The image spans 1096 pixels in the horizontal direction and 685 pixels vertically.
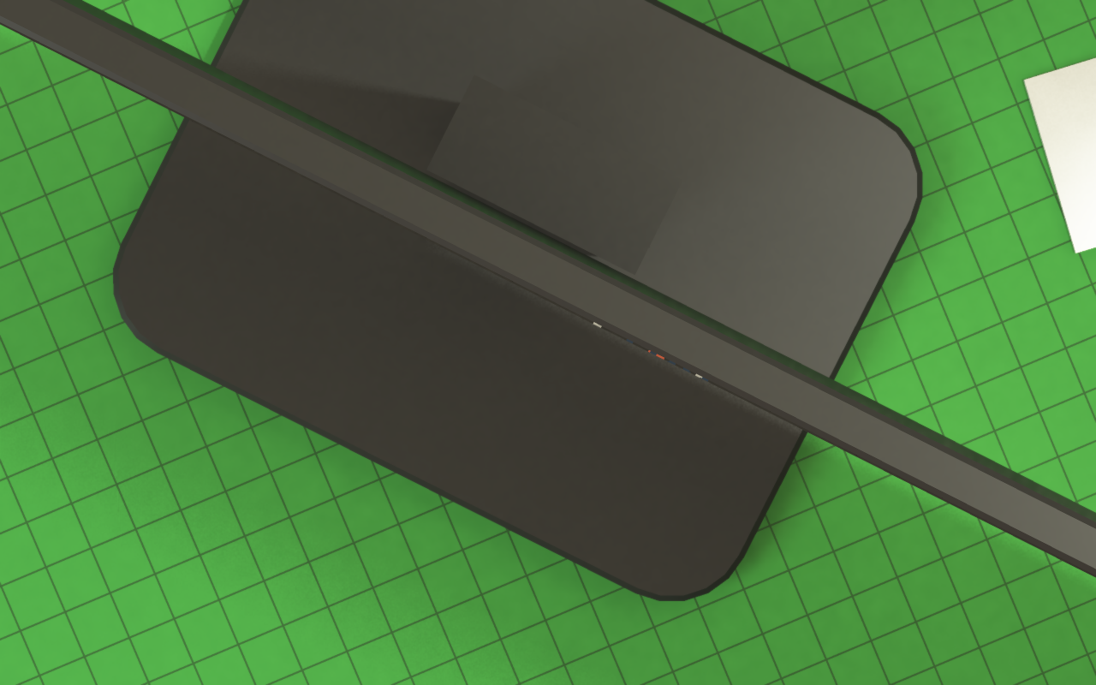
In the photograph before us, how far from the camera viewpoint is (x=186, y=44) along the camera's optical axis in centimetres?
108.2

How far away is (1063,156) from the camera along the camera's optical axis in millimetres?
1084

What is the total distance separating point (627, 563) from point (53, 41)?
536mm

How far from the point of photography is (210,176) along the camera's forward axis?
1.074 meters

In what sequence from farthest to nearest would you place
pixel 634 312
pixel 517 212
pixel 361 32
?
pixel 361 32, pixel 517 212, pixel 634 312

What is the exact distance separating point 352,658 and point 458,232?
53.5 centimetres

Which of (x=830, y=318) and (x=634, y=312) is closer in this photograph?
(x=634, y=312)

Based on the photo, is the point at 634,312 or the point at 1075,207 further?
the point at 1075,207

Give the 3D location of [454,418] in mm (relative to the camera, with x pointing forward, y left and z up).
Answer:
(1078, 30, -24)

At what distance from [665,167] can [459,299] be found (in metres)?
0.077

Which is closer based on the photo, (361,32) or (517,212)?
(517,212)

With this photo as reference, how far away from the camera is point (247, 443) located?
108.8cm

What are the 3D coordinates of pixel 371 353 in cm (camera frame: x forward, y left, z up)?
(107.7, 5.6, -0.3)

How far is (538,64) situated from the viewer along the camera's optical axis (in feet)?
3.523

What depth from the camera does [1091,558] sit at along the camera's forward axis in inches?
22.63

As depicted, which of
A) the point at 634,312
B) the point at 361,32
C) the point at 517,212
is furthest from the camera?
the point at 361,32

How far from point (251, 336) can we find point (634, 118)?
0.138 metres

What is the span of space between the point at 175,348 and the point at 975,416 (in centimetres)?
25.4

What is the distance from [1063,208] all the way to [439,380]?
0.205m

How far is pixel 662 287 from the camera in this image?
3.533 feet

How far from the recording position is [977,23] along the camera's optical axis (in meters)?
1.085

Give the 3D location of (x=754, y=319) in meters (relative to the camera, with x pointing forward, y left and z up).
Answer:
(1.078, -0.065, 0.007)

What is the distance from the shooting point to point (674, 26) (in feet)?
3.523
